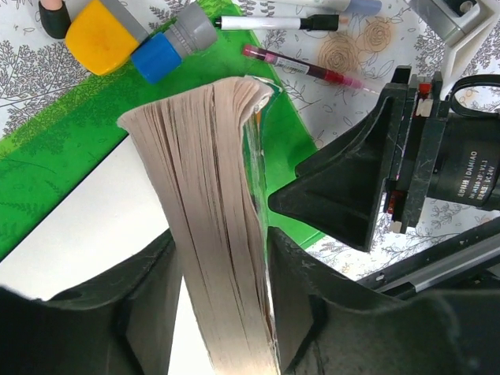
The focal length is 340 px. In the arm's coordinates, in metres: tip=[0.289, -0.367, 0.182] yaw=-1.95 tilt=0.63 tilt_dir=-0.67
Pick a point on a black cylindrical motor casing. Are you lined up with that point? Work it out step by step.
Black cylindrical motor casing: pixel (494, 174)
Spot straight below the gripper: (225, 232)
Error right in the image ≈ 0.163 m
Error up in the image ≈ 0.016 m
Image right, in the arm's axes = (cos(yaw), sin(yaw)) = (cos(-1.95), sin(-1.95)) = (-0.370, -0.929)
Image up, in the arm's axes = (-sin(yaw), cos(yaw)) = (0.929, -0.370)
Move = error right * image right + error up * image up = 0.163 * (-0.370, -0.929) + 0.016 * (0.929, -0.370) = (-0.045, -0.157) m
Target = tip + move = (0.289, -0.367) + (-0.045, -0.157) = (0.244, -0.524) m
Distance to move = sqrt((-0.045)^2 + (-0.157)^2) = 0.163 m
Lined up (within 0.02 m)? 0.163 >= 0.02, so no
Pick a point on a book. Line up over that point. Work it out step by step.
Book: pixel (210, 172)
Spot straight below the gripper: (225, 232)
Error right in the image ≈ -0.009 m
Error up in the image ≈ 0.032 m
Image right, in the arm's axes = (cos(yaw), sin(yaw)) = (cos(-1.95), sin(-1.95)) = (-0.370, -0.929)
Image up, in the arm's axes = (-sin(yaw), cos(yaw)) = (0.929, -0.370)
Move = error right * image right + error up * image up = -0.009 * (-0.370, -0.929) + 0.032 * (0.929, -0.370) = (0.033, -0.003) m
Target = tip + move = (0.289, -0.367) + (0.033, -0.003) = (0.322, -0.370) m
Distance to move = sqrt(0.033^2 + (-0.003)^2) = 0.033 m
Lined up already (within 0.02 m)? 0.033 >= 0.02, so no
